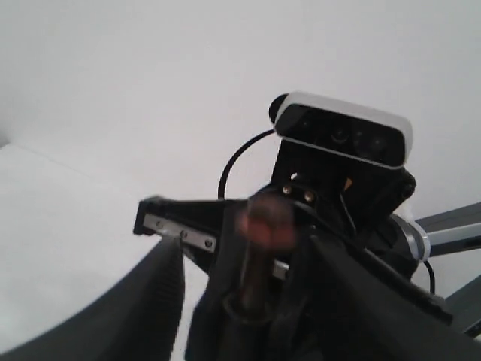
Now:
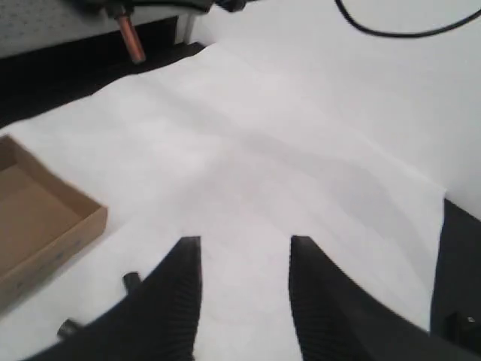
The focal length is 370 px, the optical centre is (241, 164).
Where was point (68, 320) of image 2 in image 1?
out of view
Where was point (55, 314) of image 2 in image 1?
out of view
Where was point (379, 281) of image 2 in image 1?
out of view
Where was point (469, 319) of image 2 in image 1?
out of view
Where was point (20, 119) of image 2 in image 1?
out of view
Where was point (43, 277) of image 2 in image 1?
out of view
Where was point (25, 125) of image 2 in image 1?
out of view
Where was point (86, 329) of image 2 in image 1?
on the gripper
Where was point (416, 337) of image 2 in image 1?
on the gripper
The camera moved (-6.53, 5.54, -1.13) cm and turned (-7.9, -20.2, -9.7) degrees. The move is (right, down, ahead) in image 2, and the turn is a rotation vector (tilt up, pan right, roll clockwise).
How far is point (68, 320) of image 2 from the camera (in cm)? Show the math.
In image 1: out of view, so can't triangulate
Depth by eye: about 36.3 cm
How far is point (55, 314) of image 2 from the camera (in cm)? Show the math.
In image 1: out of view, so can't triangulate
Depth by eye: about 36.4 cm
